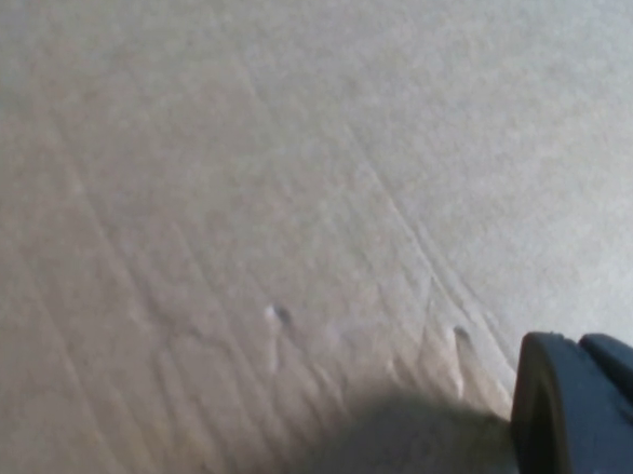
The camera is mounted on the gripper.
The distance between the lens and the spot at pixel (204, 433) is 84 millimeters.
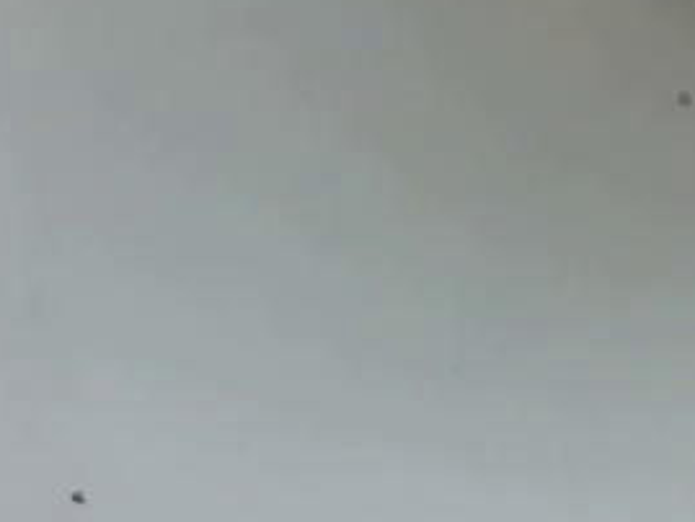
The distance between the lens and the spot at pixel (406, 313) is 323 millimeters.
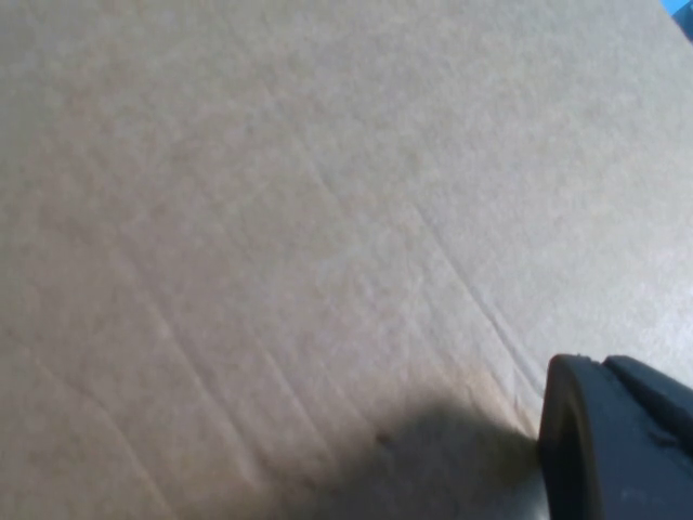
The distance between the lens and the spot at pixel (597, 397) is 97 millimeters.
